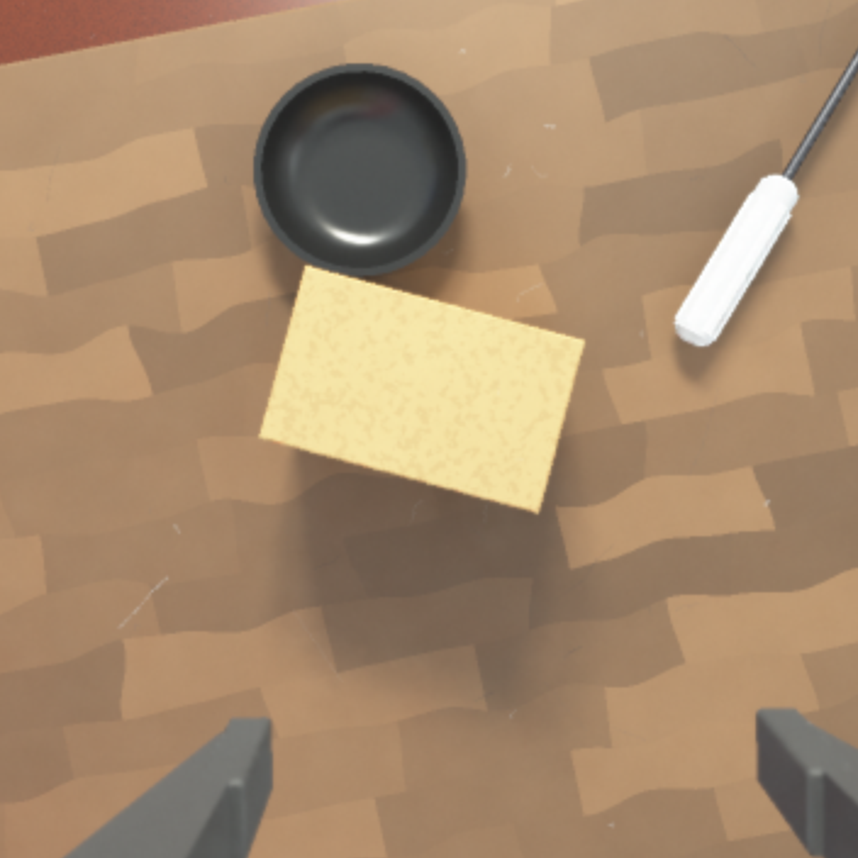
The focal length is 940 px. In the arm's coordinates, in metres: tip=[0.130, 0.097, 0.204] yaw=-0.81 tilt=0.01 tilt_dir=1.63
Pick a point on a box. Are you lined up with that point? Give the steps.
Box: pixel (422, 388)
Where the gripper would land: (469, 487)
Error right in the picture ≈ -0.016 m
Error up in the picture ≈ 0.043 m
Picture right, in the arm's axes = (cos(yaw), sin(yaw)) = (cos(-0.81), sin(-0.81)) = (0.689, -0.724)
Picture up, in the arm's axes = (-sin(yaw), cos(yaw)) = (0.724, 0.689)
Move = error right × picture right + error up × picture up = -0.016 × (0.689, -0.724) + 0.043 × (0.724, 0.689) = (0.020, 0.041) m
Goal = tip + move = (0.130, 0.097) + (0.020, 0.041) = (0.150, 0.138) m
Distance to move = √(0.020² + 0.041²) = 0.046 m
Lined up (within 0.02 m)? 0.046 ≥ 0.02, so no
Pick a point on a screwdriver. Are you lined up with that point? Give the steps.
Screwdriver: pixel (761, 220)
Where the gripper would land: (469, 487)
Error right in the picture ≈ 0.109 m
Error up in the picture ≈ 0.100 m
Picture right, in the arm's axes = (cos(yaw), sin(yaw)) = (cos(-0.81), sin(-0.81)) = (0.689, -0.724)
Picture up, in the arm's axes = (-sin(yaw), cos(yaw)) = (0.724, 0.689)
Move = error right × picture right + error up × picture up = 0.109 × (0.689, -0.724) + 0.100 × (0.724, 0.689) = (0.148, -0.010) m
Goal = tip + move = (0.130, 0.097) + (0.148, -0.010) = (0.278, 0.087) m
Distance to move = √(0.148² + (-0.010)²) = 0.148 m
Lined up (within 0.02 m)? 0.148 ≥ 0.02, so no
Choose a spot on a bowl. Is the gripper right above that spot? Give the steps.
Bowl: pixel (359, 169)
Where the gripper would land: (469, 487)
Error right in the picture ≈ -0.041 m
Error up in the picture ≈ 0.123 m
Picture right, in the arm's axes = (cos(yaw), sin(yaw)) = (cos(-0.81), sin(-0.81)) = (0.689, -0.724)
Picture up, in the arm's axes = (-sin(yaw), cos(yaw)) = (0.724, 0.689)
Move = error right × picture right + error up × picture up = -0.041 × (0.689, -0.724) + 0.123 × (0.724, 0.689) = (0.061, 0.114) m
Goal = tip + move = (0.130, 0.097) + (0.061, 0.114) = (0.191, 0.211) m
Distance to move = √(0.061² + 0.114²) = 0.129 m
Lined up (within 0.02 m)? 0.129 ≥ 0.02, so no
